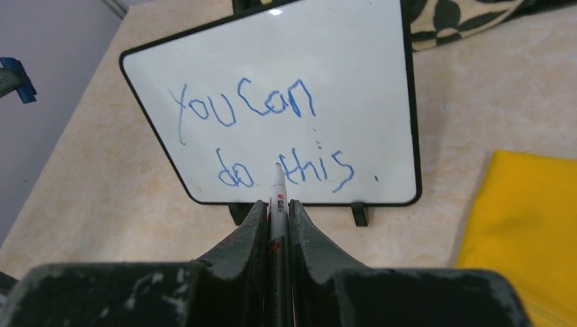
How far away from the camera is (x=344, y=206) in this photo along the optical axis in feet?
1.06

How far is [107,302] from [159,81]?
32.5 centimetres

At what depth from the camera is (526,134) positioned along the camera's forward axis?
30.4 cm

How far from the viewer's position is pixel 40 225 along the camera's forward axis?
1.895 feet

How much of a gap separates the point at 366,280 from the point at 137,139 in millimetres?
605

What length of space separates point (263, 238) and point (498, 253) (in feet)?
0.81

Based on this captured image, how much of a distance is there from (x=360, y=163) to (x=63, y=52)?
31.68 inches

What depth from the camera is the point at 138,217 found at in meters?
0.48

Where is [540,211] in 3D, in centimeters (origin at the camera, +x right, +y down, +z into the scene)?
(21.6, 3.9, 24.9)

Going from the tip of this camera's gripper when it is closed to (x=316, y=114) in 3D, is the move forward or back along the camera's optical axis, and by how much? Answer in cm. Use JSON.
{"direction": "forward", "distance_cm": 12.3}

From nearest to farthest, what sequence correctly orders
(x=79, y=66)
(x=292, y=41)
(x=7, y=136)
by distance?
(x=292, y=41), (x=7, y=136), (x=79, y=66)

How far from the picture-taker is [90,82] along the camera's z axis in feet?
2.38

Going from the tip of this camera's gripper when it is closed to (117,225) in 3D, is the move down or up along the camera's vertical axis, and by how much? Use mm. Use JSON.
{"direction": "down", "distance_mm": 80}

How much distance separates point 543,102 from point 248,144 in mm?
319

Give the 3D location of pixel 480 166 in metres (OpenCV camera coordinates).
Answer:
(0.203, 0.001, 0.310)

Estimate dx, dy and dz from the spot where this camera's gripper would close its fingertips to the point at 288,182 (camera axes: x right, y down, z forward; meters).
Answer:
(0.004, -0.001, 0.182)

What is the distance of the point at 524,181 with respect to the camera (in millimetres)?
265

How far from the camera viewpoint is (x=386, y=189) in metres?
0.29

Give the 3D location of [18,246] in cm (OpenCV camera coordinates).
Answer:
(-53.7, 16.2, 57.8)

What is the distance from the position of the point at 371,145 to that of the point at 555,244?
166mm

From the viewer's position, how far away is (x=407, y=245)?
30.9cm

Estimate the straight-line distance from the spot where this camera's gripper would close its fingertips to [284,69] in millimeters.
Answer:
153

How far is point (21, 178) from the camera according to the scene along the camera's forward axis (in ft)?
2.14

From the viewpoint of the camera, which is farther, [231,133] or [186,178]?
[186,178]

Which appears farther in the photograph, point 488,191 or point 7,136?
point 7,136

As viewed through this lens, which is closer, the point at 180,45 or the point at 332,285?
the point at 332,285

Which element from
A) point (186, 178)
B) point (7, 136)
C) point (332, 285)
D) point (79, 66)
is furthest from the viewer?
point (79, 66)
